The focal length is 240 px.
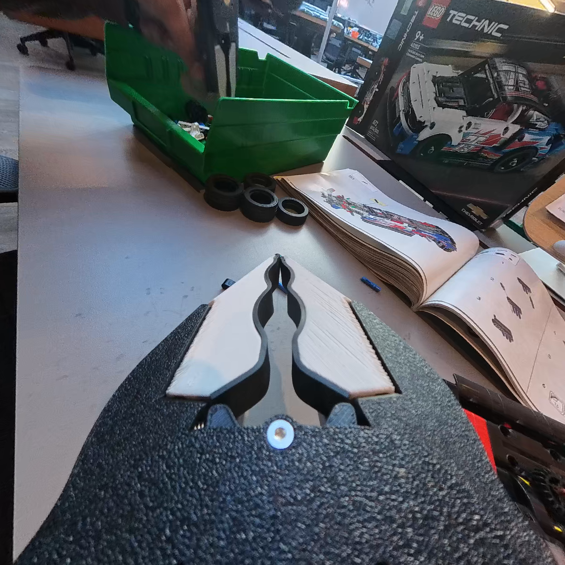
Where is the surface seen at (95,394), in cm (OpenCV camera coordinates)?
(-11.1, 6.7, 14.1)

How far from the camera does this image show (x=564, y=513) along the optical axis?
11.6 cm

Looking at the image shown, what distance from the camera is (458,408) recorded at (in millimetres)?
61

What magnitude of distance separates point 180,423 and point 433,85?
0.683 m

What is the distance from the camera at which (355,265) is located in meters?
0.284

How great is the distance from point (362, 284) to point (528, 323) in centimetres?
18.9

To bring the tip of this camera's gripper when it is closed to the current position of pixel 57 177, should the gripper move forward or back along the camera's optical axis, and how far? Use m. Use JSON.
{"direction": "forward", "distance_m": 0.089}

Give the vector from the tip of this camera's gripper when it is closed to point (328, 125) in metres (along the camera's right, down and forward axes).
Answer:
(0.074, -0.237, 0.226)

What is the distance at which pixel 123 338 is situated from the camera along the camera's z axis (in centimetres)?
16.4

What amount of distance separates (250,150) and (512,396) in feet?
1.250

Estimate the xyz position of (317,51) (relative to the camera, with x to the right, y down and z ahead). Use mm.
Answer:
(433, -2843, 2916)

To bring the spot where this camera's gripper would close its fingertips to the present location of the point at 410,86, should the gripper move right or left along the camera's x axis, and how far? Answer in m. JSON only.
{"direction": "right", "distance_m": 0.276}

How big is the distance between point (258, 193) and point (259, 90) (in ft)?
1.064

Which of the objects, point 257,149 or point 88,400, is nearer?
point 88,400

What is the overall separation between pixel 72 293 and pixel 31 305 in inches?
0.87

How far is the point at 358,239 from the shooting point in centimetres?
28.3

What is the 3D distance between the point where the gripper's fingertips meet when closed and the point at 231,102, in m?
0.181

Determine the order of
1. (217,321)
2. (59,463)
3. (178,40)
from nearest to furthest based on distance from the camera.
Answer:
1. (217,321)
2. (59,463)
3. (178,40)

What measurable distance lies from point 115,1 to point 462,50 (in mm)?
544

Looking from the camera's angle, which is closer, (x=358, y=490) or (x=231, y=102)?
(x=358, y=490)

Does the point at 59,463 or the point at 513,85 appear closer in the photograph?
the point at 59,463

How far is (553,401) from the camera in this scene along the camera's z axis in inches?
9.04

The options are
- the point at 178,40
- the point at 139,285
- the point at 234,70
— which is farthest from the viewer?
the point at 234,70

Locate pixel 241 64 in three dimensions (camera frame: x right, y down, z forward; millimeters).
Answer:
(-72, -383, 418)

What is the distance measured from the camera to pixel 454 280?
274 mm

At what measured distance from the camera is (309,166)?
0.425 m

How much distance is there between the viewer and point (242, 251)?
0.814ft
